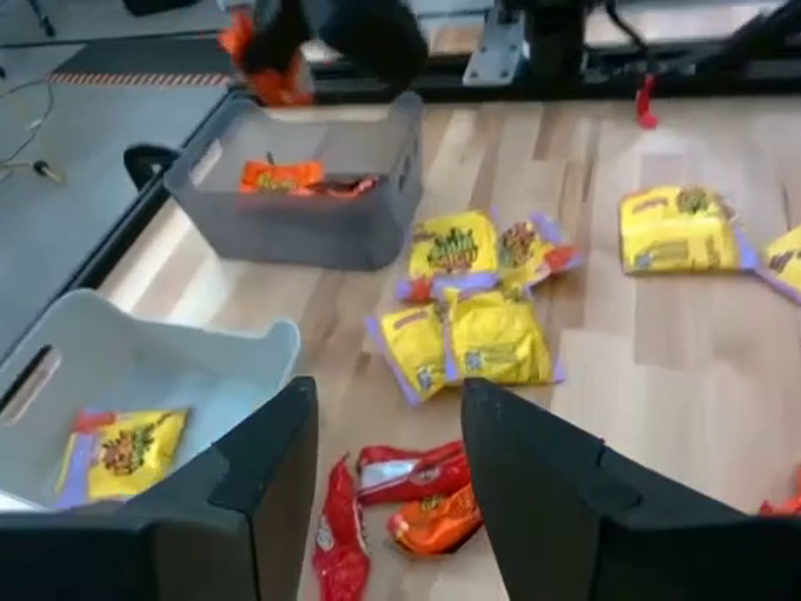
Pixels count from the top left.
Drag the yellow candy located at (680, 232) horizontally toward the nearest side edge of the frame. Which of its sides is at the back, left or right? Answer: left
Sorting the yellow candy located at (680, 232) and the orange candy packet located at (434, 523) by pixel x in ascending order, which comes first, the yellow candy located at (680, 232) or the orange candy packet located at (434, 523)? Answer: the orange candy packet
If this photo were turned upside down, which would then appear higher in it: the yellow candy located at (680, 232) or the orange candy packet located at (434, 523)? Answer: the orange candy packet
